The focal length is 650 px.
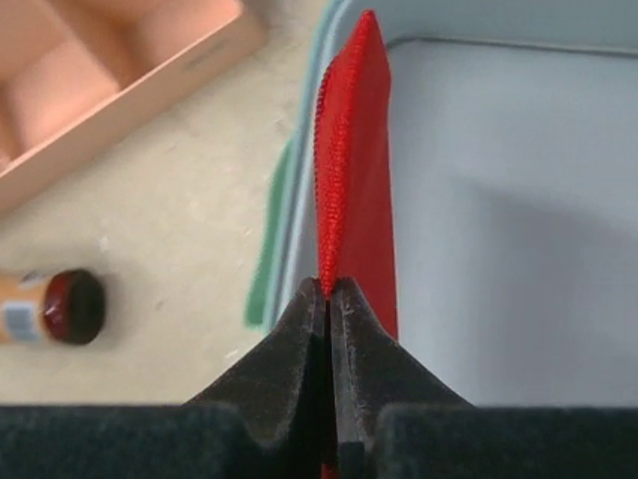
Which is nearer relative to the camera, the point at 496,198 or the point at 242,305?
the point at 496,198

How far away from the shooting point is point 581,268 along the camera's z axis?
317 mm

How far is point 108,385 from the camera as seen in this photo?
39.2 centimetres

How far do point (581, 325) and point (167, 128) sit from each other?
258 mm

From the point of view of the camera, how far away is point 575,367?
31.5cm

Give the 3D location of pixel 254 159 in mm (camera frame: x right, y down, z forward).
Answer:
(-37, -46, 378)

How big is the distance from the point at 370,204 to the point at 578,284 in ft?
0.644

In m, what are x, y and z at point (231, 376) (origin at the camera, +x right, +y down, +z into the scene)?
(-0.012, 0.019, 0.090)

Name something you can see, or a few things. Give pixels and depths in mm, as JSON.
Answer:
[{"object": "red pouch", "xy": [355, 167], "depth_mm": 150}]

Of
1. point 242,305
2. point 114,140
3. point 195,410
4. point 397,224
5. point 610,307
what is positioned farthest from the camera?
point 114,140

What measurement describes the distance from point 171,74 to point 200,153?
1.96 inches

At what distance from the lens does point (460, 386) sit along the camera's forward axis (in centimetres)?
32.9

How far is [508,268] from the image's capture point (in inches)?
12.83

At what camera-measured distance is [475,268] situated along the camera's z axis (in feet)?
1.083

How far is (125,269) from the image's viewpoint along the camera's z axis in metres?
0.395

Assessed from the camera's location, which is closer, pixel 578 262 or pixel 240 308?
pixel 578 262

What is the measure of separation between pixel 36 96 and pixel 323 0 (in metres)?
0.181

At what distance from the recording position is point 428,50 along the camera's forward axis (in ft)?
1.132
